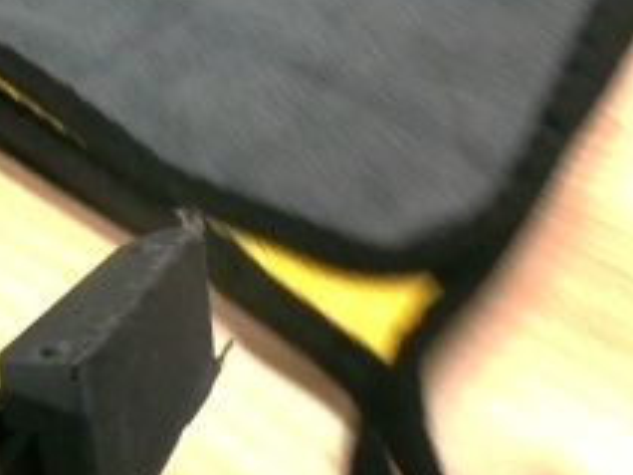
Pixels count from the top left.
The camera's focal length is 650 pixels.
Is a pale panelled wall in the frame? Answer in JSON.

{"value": false}

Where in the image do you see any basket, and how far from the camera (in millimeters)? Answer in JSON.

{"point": null, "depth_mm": null}

